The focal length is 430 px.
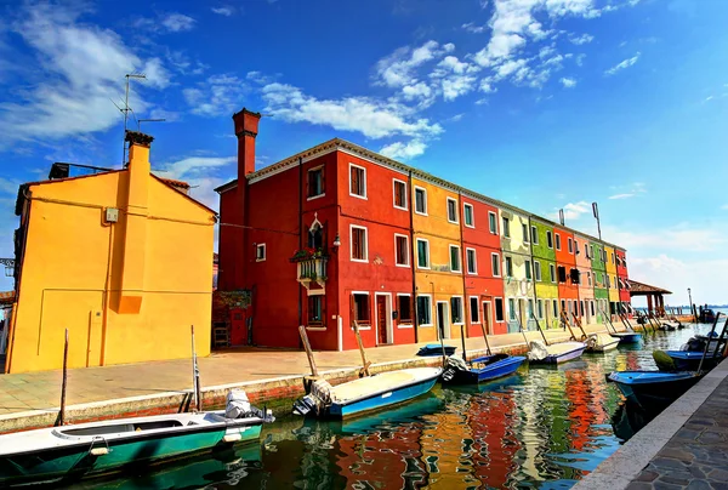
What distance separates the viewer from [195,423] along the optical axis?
7.49 m

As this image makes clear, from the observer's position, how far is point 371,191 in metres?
19.8

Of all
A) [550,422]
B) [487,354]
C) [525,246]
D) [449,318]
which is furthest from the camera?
[525,246]

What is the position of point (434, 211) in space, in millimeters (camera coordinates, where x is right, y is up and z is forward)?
(3837, 1804, 23438)

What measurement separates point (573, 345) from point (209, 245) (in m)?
16.4

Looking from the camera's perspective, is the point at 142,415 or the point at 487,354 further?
the point at 487,354

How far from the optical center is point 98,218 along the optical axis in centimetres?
1393

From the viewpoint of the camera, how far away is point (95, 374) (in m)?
11.5

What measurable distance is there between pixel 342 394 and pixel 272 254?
38.6 ft

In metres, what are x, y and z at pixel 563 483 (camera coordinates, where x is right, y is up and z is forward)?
(2.73, -3.26, 5.93)

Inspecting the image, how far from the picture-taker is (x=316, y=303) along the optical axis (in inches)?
728

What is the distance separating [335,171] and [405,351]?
7928 millimetres

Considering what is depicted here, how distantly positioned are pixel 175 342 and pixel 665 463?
14.3 m

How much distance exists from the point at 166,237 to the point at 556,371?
15108 mm

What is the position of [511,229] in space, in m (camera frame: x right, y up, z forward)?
(10.38, 1.07, 30.53)

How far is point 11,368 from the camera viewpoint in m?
11.7

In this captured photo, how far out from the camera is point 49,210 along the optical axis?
13.0m

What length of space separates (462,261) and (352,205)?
9131 millimetres

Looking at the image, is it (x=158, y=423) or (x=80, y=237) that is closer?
(x=158, y=423)

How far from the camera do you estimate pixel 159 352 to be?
14.5 m

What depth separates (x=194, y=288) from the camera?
621 inches

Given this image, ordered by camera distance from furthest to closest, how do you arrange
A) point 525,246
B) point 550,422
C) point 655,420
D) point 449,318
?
point 525,246
point 449,318
point 550,422
point 655,420

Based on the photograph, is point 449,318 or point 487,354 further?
point 449,318
